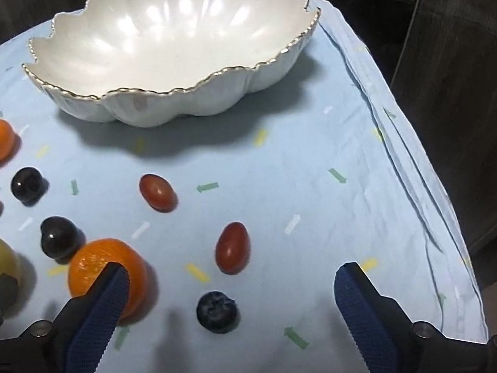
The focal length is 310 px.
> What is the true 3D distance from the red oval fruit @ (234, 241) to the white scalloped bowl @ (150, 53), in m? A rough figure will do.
0.25
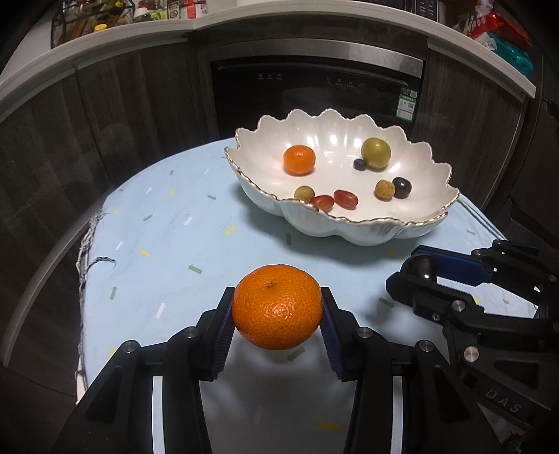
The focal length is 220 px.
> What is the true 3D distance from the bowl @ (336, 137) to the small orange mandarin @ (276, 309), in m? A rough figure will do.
0.33
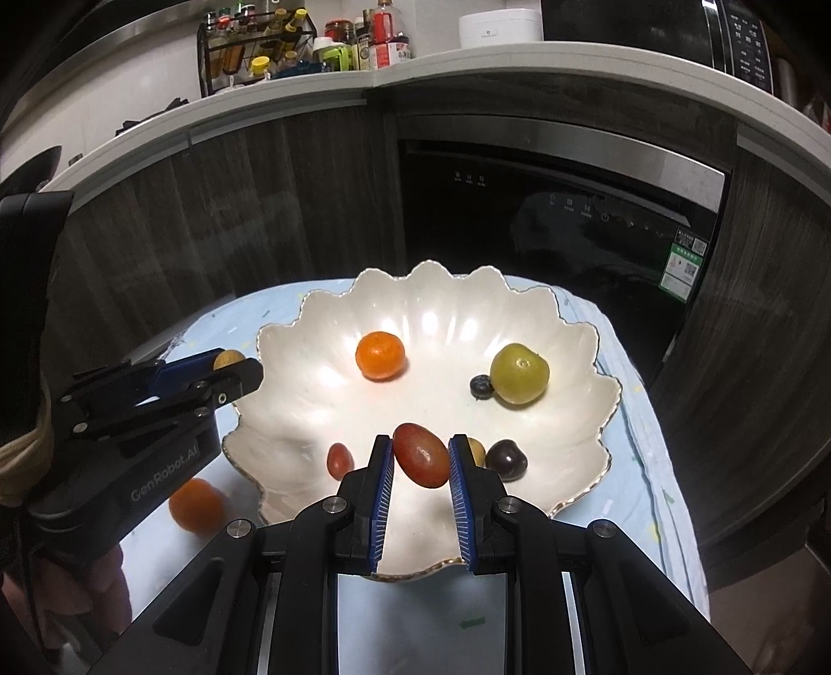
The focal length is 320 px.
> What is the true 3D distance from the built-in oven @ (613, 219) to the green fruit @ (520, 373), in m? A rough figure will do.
0.27
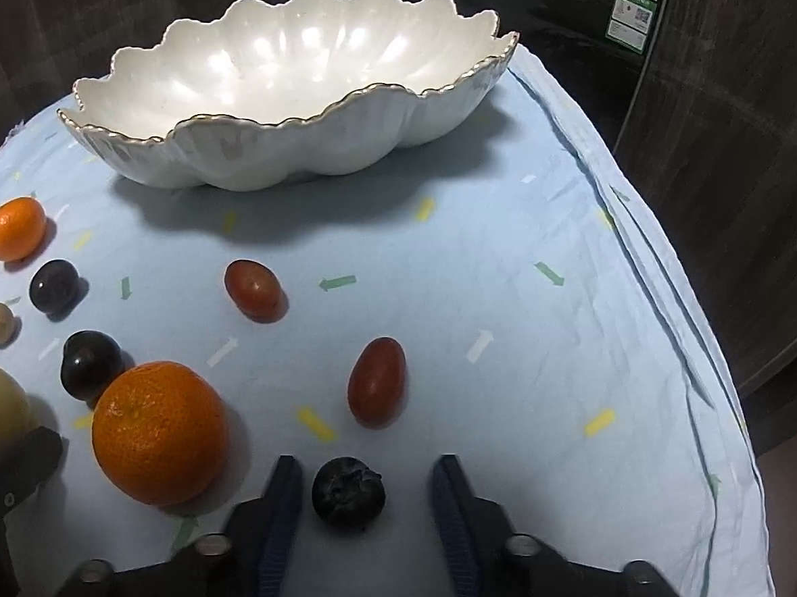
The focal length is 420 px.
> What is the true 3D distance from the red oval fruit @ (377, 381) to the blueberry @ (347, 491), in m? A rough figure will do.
0.04
